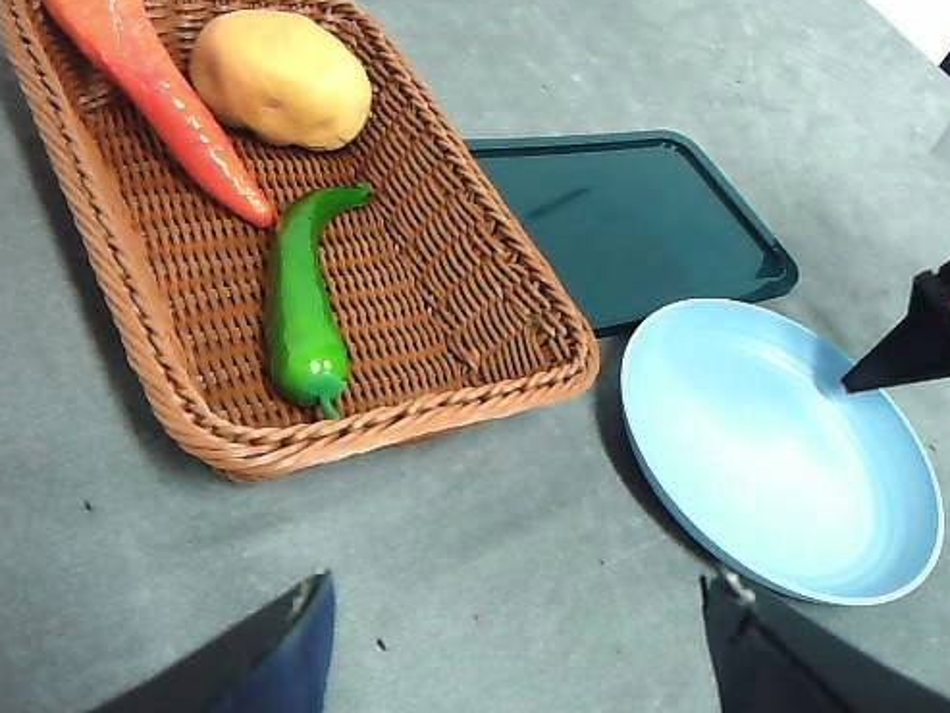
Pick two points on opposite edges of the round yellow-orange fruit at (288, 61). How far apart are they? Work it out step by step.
Physical span ~ 6.5 cm
Edges: (262, 140), (303, 16)
Span in pixels = sqrt((303 - 262)**2 + (140 - 16)**2) = 131 px
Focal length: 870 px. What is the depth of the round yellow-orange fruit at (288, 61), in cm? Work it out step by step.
Distance from the camera = focal length * physical span / span in pixels = 870 * 6.5 / 131 = 43.2 cm
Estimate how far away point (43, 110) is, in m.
0.358
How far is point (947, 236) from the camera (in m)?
0.752
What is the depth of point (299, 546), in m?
0.354
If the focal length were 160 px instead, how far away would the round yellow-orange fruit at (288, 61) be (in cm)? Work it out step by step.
Distance from the camera = focal length * physical span / span in pixels = 160 * 6.5 / 131 = 7.9 cm
